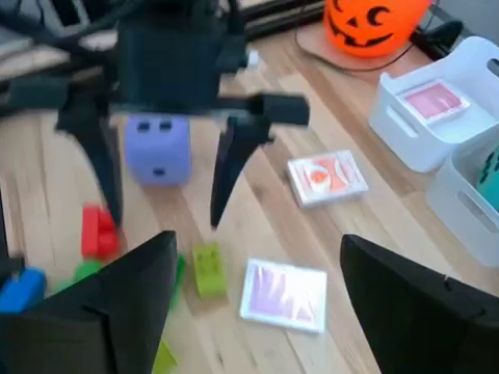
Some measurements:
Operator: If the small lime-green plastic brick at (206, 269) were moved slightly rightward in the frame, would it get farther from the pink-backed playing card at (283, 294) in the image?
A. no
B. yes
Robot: A. no
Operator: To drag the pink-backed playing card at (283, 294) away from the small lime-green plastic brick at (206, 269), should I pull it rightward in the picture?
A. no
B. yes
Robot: B. yes
